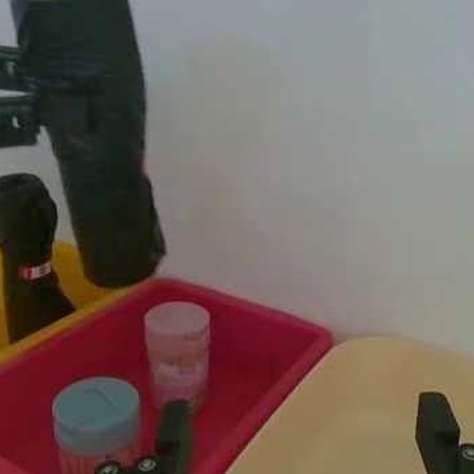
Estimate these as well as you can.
Tell me how wide the grey-blue lid seen at (96, 411) is.
0.047 metres.
Which object has the greater depth, the pink-lidded jar seen at (176, 326) or the grey-blue lid seen at (96, 411)?
The pink-lidded jar.
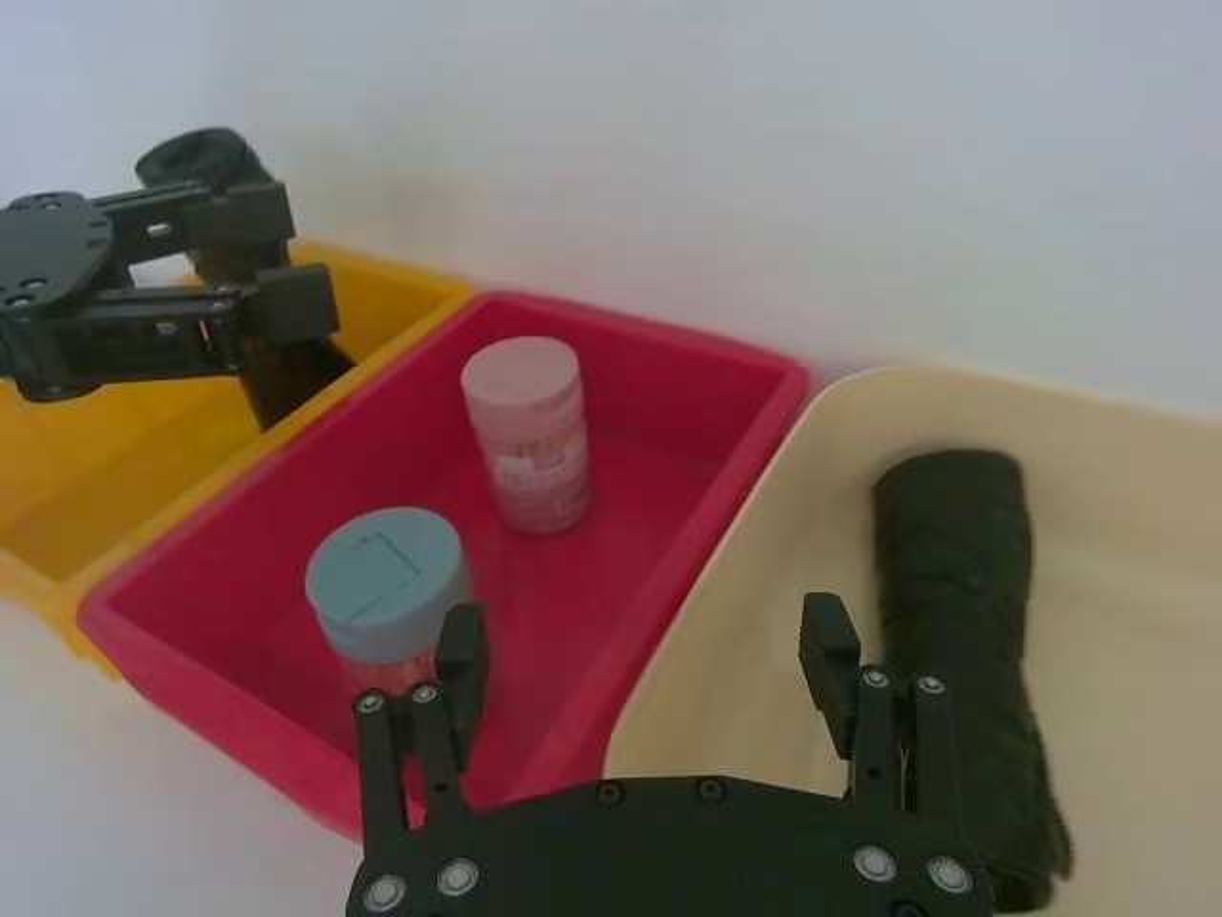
Tell me how wide the pink-lidded jar seen at (524, 381) is.
0.046 metres.
Which object has the greater depth, the pink-lidded jar seen at (524, 381) or the grey-blue lid seen at (388, 574)?
The pink-lidded jar.
